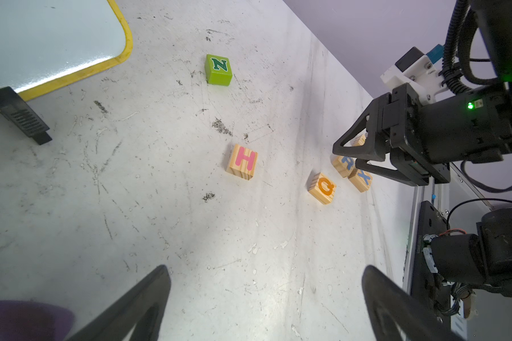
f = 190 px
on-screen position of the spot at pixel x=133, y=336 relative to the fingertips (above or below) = below
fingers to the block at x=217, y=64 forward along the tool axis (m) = 0.212
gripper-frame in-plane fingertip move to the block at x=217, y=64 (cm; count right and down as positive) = -6.6, -8.8
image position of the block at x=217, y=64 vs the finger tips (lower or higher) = higher
